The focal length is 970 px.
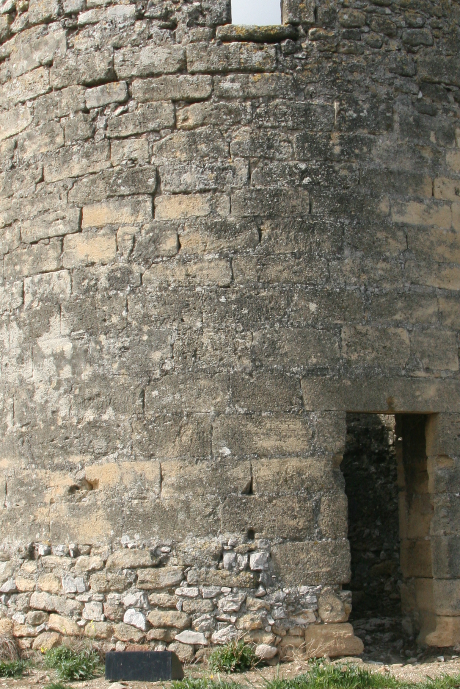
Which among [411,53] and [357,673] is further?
[411,53]

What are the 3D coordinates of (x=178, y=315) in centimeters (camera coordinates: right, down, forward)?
(-33, -19, 634)

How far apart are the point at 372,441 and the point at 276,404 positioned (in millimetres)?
2519

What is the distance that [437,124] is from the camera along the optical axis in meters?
6.88

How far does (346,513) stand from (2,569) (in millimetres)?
2466

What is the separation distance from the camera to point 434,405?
6.54 metres

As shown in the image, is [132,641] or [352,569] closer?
[132,641]

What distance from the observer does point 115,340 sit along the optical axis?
21.2 ft

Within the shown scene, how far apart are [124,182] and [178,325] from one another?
3.45ft

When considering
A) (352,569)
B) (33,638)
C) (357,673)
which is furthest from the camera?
(352,569)

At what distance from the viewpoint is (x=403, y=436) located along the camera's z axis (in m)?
6.95

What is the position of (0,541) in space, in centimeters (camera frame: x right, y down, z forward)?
(-164, 141, 689)

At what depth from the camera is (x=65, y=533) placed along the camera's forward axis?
645 cm

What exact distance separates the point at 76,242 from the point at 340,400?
209 centimetres

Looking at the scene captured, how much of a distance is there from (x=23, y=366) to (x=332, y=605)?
2.70 metres

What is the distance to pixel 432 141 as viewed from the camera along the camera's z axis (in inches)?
269

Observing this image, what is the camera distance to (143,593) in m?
6.10

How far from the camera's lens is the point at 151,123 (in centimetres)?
656

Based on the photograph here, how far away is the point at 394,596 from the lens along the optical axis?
8285 millimetres

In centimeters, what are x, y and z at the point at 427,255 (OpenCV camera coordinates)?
(135, -61, 668)

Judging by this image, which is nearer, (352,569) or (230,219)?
(230,219)

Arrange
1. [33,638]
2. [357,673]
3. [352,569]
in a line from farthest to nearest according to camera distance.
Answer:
[352,569] > [33,638] > [357,673]

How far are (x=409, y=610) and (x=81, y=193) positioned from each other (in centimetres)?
371
